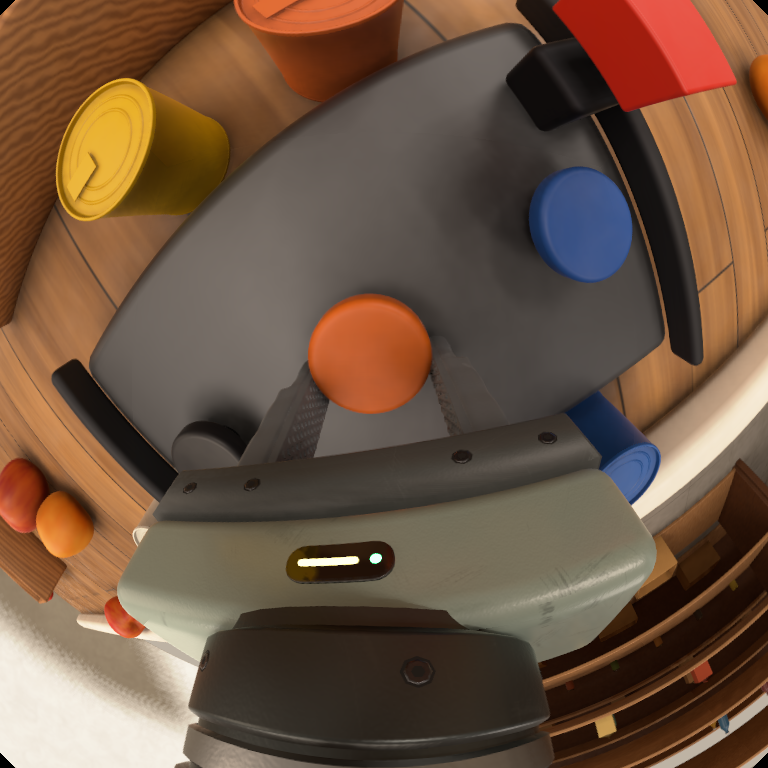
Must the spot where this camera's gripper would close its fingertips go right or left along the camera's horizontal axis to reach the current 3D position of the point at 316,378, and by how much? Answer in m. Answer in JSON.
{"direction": "left", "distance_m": 0.028}

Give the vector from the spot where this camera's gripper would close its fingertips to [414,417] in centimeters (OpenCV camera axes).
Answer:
(2.4, 3.2, 1.8)

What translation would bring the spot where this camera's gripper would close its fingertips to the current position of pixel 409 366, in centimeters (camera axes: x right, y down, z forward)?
(1.6, 0.2, -3.5)

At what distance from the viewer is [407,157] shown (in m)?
0.134

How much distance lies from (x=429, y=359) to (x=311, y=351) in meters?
0.056

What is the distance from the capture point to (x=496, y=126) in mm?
124

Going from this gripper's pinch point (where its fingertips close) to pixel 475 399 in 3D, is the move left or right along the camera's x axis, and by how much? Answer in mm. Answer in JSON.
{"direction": "right", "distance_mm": 36}

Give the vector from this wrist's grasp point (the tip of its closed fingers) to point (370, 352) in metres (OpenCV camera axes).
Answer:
(-0.002, -0.004, -0.038)

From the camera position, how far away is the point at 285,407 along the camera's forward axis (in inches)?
5.11

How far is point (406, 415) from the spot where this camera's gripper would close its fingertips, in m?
0.039

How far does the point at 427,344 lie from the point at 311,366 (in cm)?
5.6

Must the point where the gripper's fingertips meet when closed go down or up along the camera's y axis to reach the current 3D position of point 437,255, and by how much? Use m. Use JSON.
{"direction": "up", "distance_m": 0.057}

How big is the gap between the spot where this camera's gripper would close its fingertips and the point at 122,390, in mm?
199

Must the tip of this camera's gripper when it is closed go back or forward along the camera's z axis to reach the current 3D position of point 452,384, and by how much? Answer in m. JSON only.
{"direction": "back", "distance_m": 0.063}

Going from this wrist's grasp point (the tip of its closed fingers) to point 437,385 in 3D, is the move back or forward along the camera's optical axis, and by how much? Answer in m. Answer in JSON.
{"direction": "back", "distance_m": 0.040}

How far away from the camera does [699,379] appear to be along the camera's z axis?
0.810 feet

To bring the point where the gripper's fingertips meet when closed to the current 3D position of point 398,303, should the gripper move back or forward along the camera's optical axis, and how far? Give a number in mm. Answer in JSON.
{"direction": "back", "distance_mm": 43}

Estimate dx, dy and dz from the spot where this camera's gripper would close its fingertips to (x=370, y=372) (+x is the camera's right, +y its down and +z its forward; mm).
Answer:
(-2, 5, -34)

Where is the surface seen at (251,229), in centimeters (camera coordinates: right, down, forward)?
(-7.1, -8.3, 14.8)

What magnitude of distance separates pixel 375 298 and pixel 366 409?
56 millimetres
